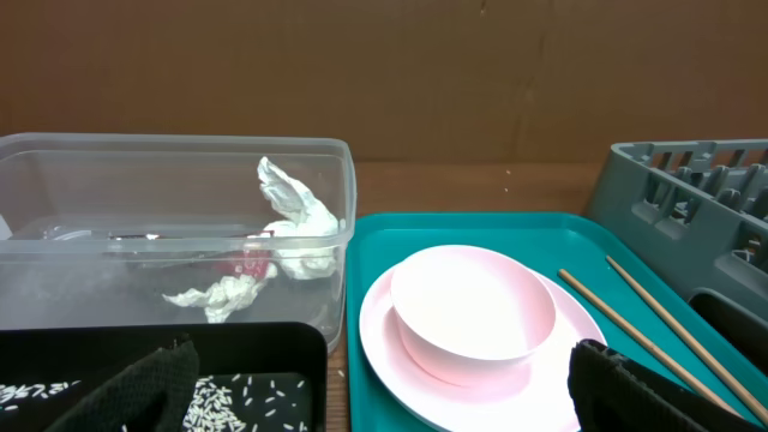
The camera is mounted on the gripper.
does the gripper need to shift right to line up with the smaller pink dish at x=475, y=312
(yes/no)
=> Yes
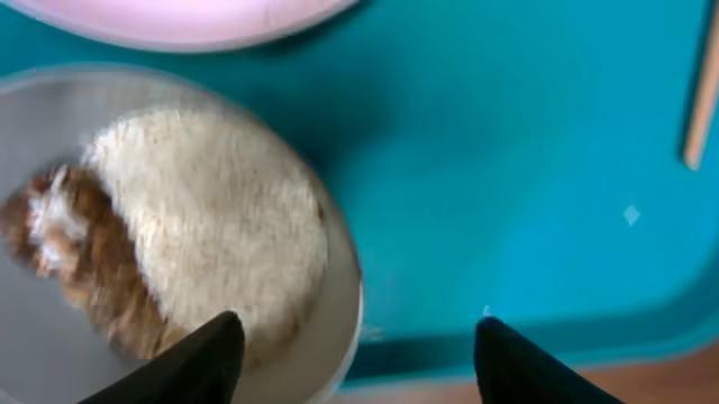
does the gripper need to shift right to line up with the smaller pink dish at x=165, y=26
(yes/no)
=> No
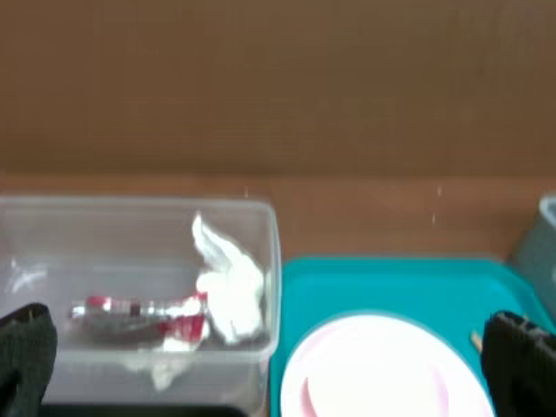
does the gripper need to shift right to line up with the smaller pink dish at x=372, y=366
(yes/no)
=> Yes
